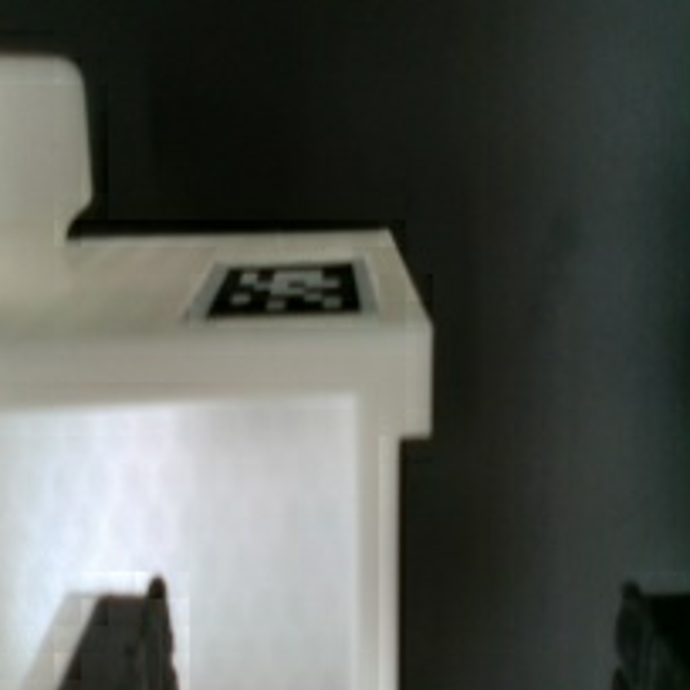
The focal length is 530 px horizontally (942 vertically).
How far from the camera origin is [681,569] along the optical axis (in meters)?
0.116

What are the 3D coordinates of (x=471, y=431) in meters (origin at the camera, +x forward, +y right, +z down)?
(0.110, 0.026, 0.010)

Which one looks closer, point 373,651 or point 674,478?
point 373,651

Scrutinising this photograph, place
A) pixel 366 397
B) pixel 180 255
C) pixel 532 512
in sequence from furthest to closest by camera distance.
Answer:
1. pixel 532 512
2. pixel 180 255
3. pixel 366 397

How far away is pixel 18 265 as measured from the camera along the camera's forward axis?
7.3 centimetres

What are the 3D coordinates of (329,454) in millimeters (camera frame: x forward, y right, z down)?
(108, -3, 13)

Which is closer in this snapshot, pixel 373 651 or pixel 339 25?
pixel 373 651

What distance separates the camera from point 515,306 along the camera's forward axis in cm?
10.6

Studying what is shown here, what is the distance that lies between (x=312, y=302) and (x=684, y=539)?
0.310ft

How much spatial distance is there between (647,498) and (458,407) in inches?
1.71

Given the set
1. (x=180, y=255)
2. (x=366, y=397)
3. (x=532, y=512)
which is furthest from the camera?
(x=532, y=512)

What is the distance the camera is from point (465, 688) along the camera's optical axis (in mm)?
118

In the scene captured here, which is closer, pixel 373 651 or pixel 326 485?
pixel 373 651

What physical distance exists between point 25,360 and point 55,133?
2.5 cm

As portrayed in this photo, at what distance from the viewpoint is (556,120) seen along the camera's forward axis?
0.101 meters

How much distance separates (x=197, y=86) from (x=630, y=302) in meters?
0.088

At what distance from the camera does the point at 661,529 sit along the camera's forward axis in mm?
115

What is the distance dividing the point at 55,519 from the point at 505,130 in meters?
0.098

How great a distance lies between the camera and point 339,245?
0.315 ft

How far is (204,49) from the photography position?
3.82 inches

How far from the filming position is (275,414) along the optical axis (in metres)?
0.106

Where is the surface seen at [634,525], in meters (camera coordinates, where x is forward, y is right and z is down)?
(0.114, 0.062, 0.022)

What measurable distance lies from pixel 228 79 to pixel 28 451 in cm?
5.6
